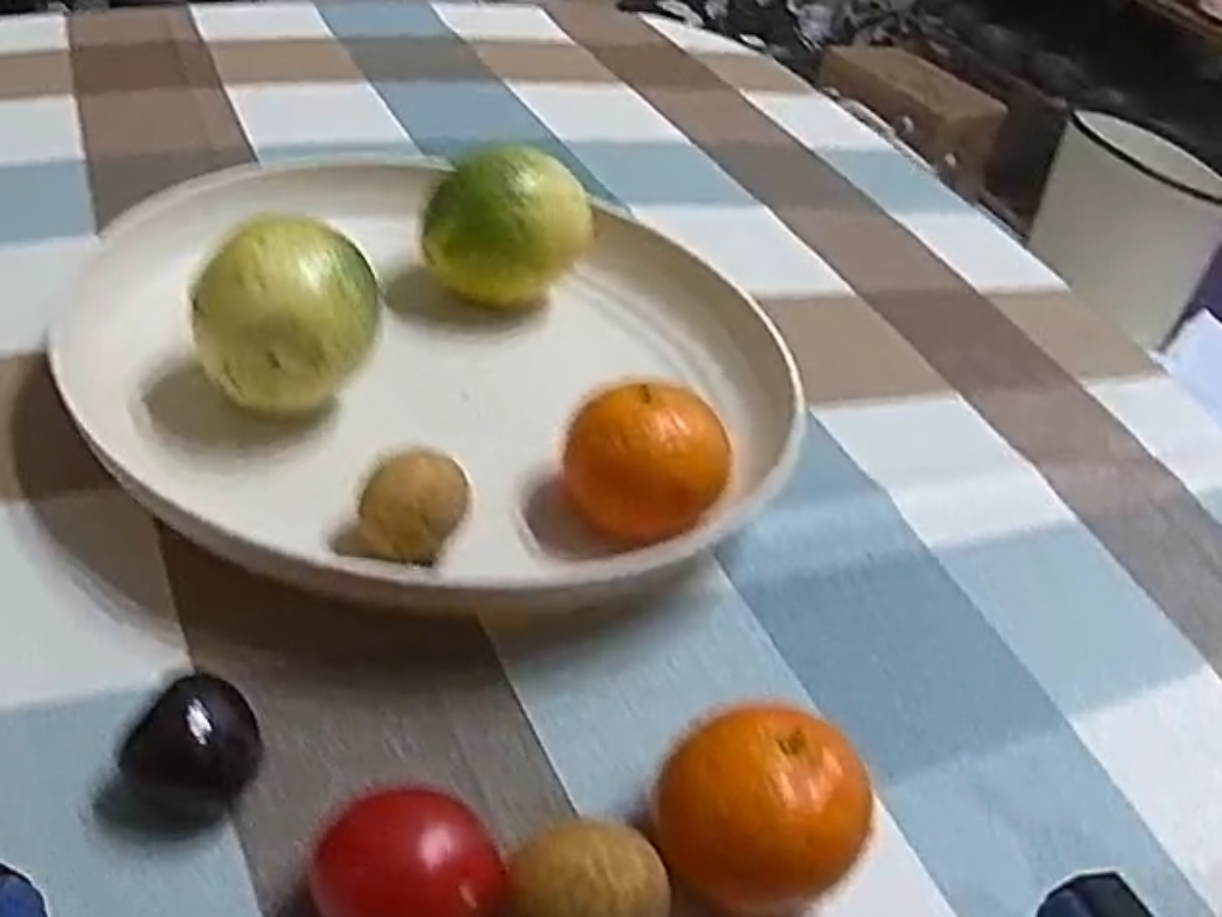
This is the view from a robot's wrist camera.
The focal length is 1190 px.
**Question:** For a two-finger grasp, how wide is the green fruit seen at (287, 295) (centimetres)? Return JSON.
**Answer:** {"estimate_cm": 4.5}

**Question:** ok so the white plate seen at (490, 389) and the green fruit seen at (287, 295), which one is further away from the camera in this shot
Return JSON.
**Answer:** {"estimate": "white plate"}

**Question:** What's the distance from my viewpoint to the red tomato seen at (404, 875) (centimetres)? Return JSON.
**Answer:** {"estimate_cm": 18.3}

